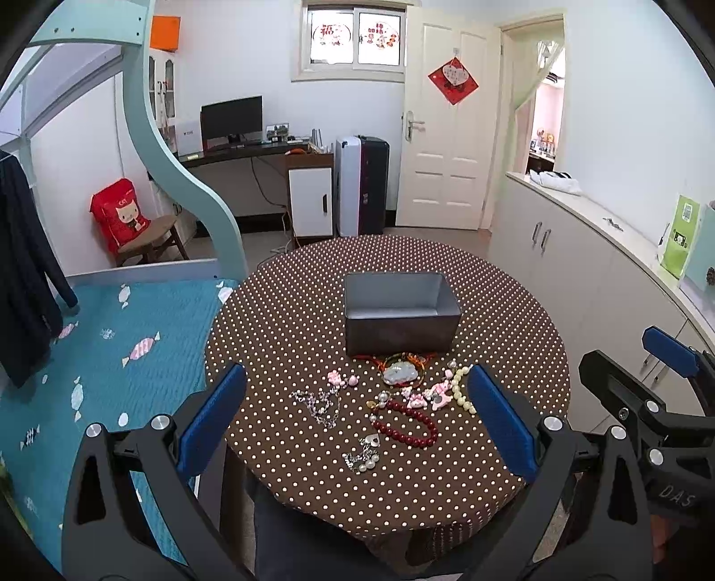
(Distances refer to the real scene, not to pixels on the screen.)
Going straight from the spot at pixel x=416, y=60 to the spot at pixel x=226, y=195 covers 197.9 cm.
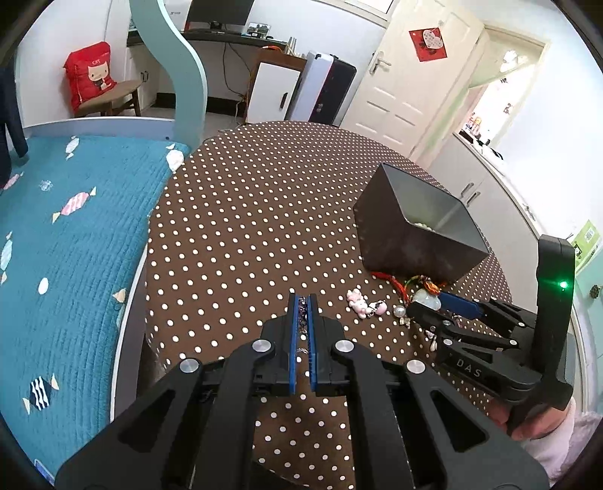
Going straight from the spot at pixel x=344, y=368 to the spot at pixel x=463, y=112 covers 284.0 cm.
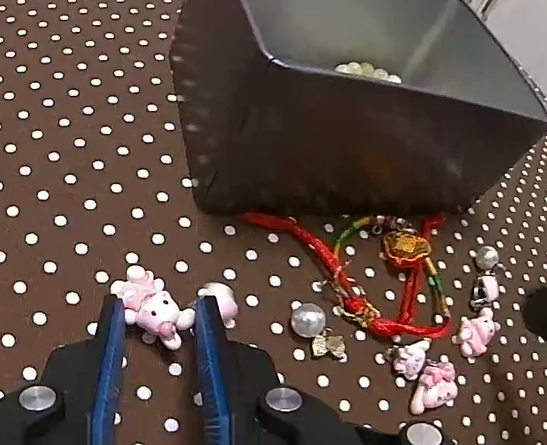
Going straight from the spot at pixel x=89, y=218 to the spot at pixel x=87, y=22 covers 11.1 cm.
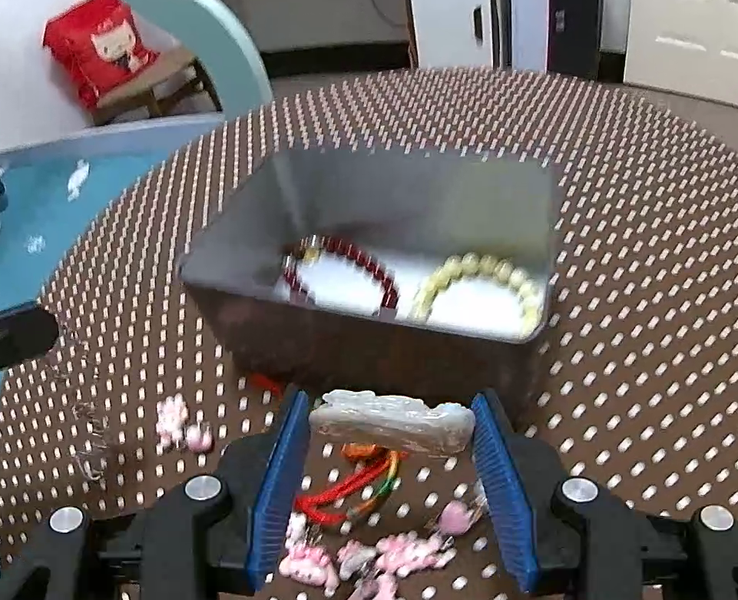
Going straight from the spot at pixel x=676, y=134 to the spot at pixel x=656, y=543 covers 35.5 cm.
